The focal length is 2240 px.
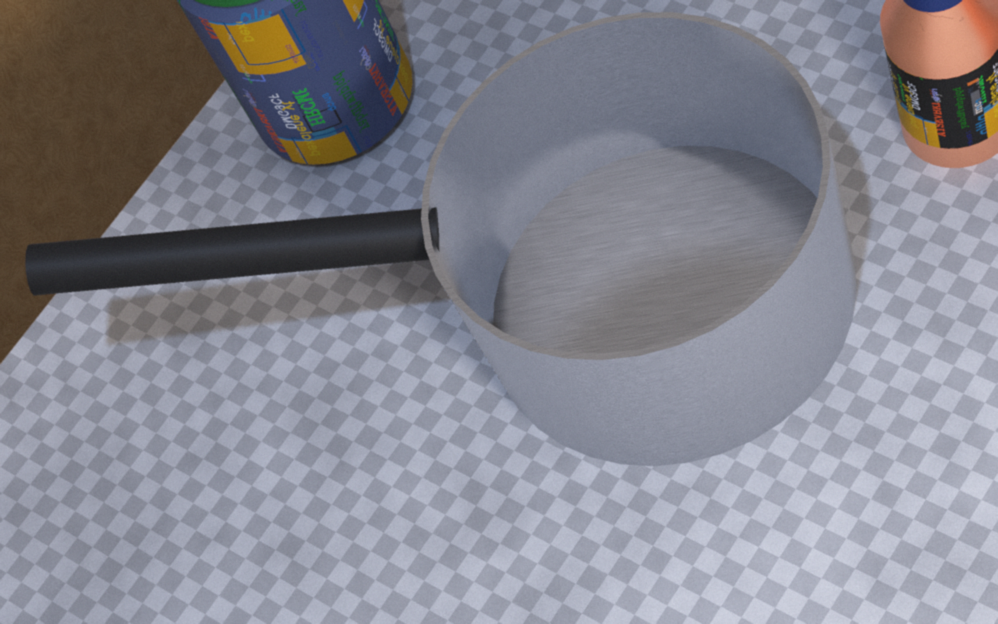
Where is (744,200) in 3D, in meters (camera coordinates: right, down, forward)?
(0.110, -0.050, 1.000)

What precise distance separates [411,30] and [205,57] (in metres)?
0.442

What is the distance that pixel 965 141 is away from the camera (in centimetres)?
96.7

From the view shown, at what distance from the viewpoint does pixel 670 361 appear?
0.872m

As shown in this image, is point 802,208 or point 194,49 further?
point 194,49

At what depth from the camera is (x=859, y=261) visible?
97.2 cm

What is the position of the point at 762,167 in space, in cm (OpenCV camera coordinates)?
(11.8, -6.5, 100.7)

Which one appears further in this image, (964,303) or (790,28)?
(790,28)

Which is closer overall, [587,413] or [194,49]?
[587,413]

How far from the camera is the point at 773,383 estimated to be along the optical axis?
915mm

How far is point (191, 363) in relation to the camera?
3.416ft

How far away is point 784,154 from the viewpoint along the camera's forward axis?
99.0 centimetres

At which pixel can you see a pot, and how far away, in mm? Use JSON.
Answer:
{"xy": [595, 238], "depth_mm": 1011}

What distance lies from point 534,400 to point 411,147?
0.190 m

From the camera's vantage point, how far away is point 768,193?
0.999 meters

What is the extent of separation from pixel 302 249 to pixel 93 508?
0.175 metres

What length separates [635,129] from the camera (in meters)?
1.016

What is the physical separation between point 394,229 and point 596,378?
0.110 meters
